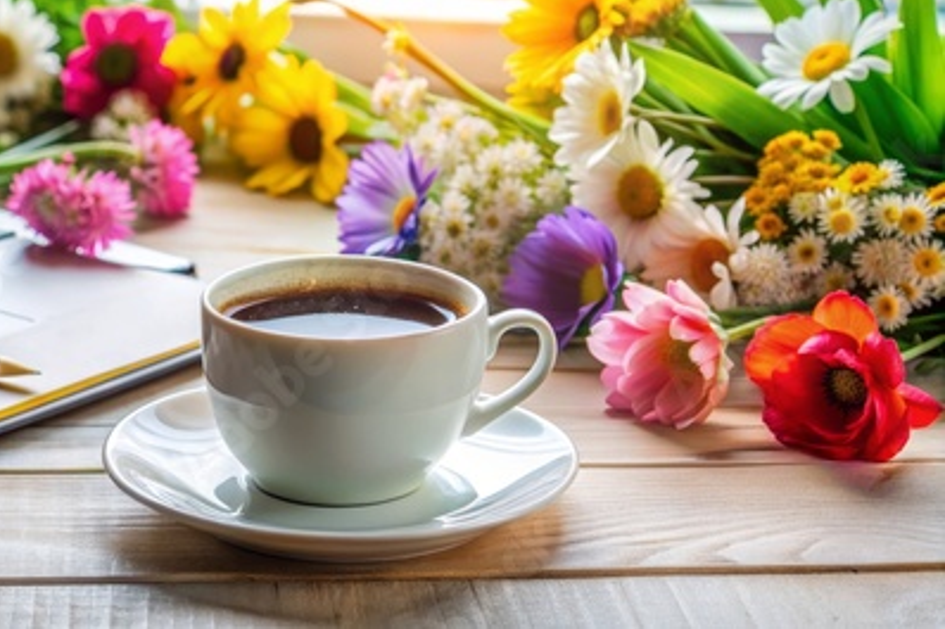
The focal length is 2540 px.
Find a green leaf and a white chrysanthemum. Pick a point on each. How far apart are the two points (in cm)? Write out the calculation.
Green leaf: pixel (718, 96), depth ≈ 102.9 cm
White chrysanthemum: pixel (642, 193), depth ≈ 99.9 cm
Gap across the image ≈ 5.3 cm
Depth gap = 102.9 - 99.9 = 3.0 cm
Straight-line distance = √(gap across the image² + depth gap²) = √(5.3² + 3.0²) = 6.1 cm
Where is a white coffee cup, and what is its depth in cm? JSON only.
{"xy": [354, 373], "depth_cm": 78.2}
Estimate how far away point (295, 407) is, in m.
0.788
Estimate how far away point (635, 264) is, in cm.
100.4
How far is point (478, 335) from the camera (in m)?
0.810
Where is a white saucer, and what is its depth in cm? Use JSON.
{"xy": [338, 535], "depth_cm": 77.1}
